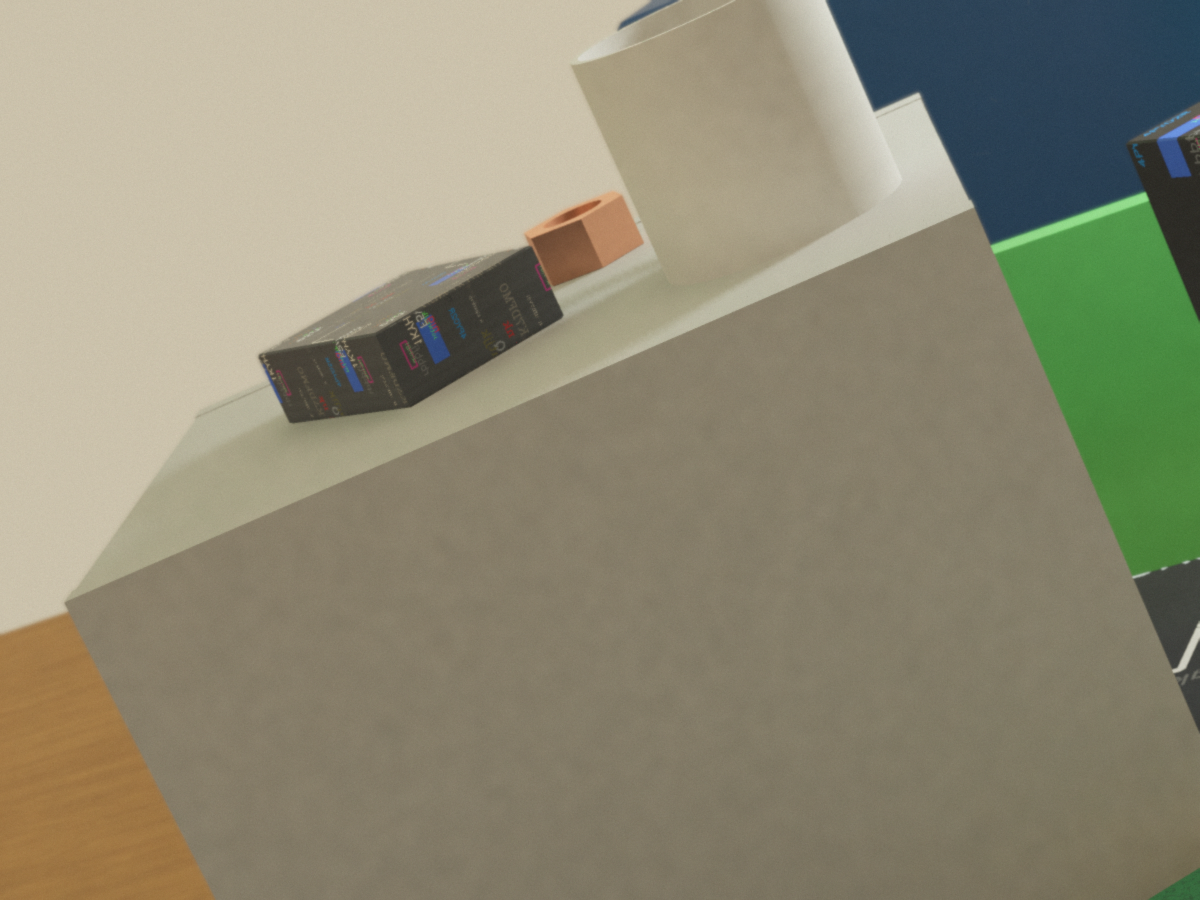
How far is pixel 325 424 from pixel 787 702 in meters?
0.210

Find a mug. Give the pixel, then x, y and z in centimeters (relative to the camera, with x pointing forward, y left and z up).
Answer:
(736,130), at (100.9, -4.5, 10.5)

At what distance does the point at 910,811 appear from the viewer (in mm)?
999

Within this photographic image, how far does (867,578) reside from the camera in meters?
0.980

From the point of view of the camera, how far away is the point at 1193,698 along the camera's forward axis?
3.845 feet

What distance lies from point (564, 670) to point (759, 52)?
0.695ft

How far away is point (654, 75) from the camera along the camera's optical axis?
1.008 meters

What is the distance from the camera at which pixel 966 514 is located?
0.974 meters

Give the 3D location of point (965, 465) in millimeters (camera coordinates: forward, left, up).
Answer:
(970, -116, -5)

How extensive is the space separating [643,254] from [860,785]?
24.1cm

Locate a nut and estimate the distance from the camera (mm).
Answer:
(584,237), 1148 mm

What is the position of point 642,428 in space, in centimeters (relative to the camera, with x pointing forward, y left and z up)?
(97.1, -1.3, 0.7)

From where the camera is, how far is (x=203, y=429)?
3.953 feet

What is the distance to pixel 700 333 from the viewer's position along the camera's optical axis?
963mm

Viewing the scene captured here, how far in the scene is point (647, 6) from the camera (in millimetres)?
2375
